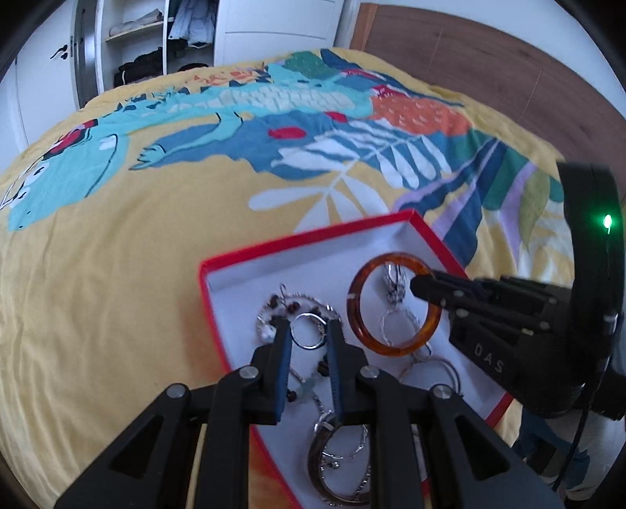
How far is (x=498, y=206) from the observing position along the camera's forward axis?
313 millimetres

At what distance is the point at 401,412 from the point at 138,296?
0.199 meters

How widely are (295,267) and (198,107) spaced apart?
450mm

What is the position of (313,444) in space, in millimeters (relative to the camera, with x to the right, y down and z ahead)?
(2, 109, 116)

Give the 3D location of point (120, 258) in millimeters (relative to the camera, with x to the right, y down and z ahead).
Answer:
(-180, -6, 177)

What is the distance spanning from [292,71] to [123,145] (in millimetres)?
673

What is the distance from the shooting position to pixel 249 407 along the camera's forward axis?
0.066 meters

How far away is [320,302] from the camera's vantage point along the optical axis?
18.8cm

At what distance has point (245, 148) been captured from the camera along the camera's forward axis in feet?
0.972

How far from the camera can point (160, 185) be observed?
0.235 m

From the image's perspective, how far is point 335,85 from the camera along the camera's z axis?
568mm

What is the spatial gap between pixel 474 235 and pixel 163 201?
0.371 m

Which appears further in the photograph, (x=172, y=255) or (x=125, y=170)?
(x=125, y=170)

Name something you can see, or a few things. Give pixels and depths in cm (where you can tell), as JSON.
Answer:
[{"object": "wardrobe", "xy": [149, 39]}, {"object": "dark bangle", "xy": [337, 470]}, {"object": "wooden headboard", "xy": [489, 71]}, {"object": "beaded bracelet", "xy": [283, 307]}, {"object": "yellow bedspread", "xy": [117, 274], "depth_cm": 16.8}, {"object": "amber bangle", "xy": [391, 302]}]

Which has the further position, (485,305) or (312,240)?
(312,240)

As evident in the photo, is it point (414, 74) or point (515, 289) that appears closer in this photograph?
point (515, 289)

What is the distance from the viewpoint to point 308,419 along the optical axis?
136 millimetres

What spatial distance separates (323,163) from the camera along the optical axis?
292 mm
